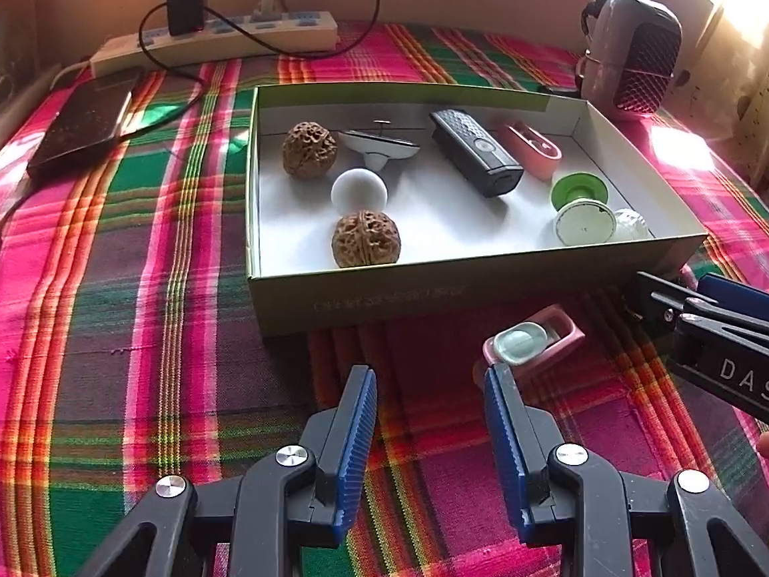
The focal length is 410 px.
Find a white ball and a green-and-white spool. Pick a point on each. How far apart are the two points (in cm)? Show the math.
White ball: pixel (359, 193), depth ≈ 18.2 cm
Green-and-white spool: pixel (582, 209), depth ≈ 19.5 cm
Gap across the image ≈ 10.9 cm
Depth gap = 19.5 − 18.2 = 1.3 cm
Straight-line distance = √(gap across the image² + depth gap²) = √(10.9² + 1.3²) = 11.0 cm
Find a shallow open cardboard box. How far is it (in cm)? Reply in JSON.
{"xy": [362, 296], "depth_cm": 14.5}
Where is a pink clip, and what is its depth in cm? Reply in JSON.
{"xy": [532, 146], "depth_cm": 24.7}
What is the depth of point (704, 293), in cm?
19.3
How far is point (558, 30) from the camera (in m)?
0.52
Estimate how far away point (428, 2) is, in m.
0.45
